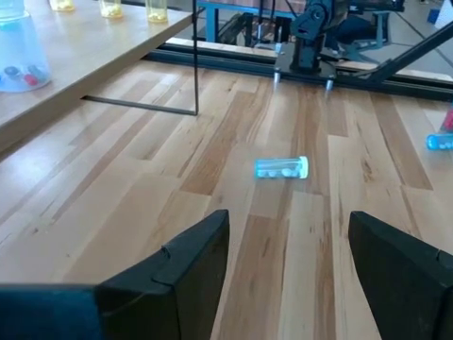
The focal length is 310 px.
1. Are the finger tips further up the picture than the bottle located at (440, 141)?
no
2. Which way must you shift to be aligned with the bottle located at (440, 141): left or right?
right
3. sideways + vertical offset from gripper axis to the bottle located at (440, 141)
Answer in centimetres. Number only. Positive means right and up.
[24.8, -5.6]
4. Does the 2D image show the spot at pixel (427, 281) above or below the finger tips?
below
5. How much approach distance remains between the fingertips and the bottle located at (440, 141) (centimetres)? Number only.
34.8
